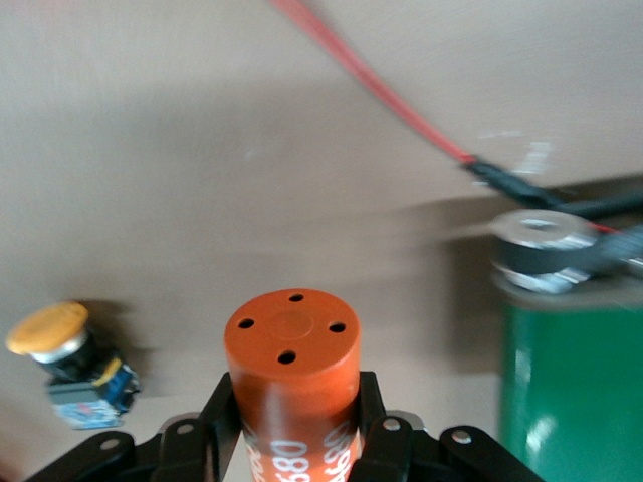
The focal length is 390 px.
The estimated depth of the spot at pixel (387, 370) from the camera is 242mm.
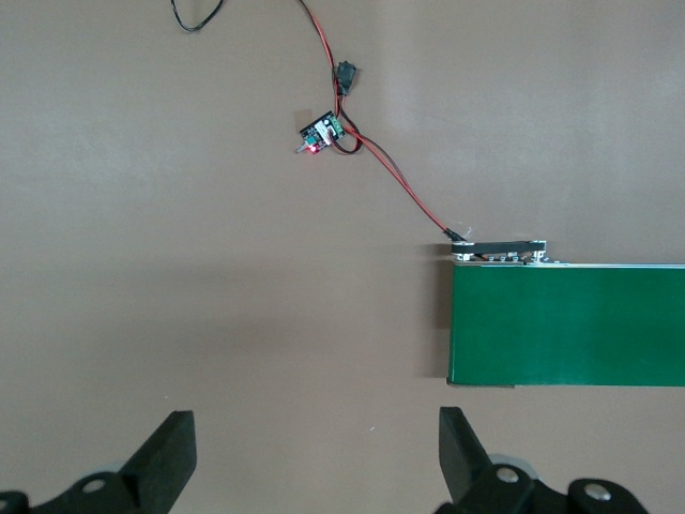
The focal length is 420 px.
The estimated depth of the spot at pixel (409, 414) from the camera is 593mm.
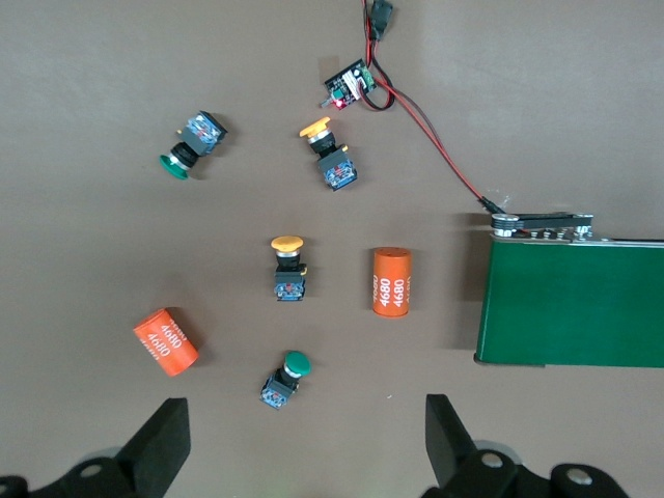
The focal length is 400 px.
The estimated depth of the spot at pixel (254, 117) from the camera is 472mm.
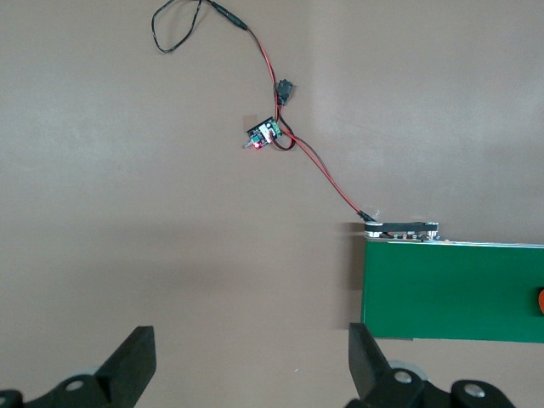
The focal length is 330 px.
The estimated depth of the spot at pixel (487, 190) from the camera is 546mm.
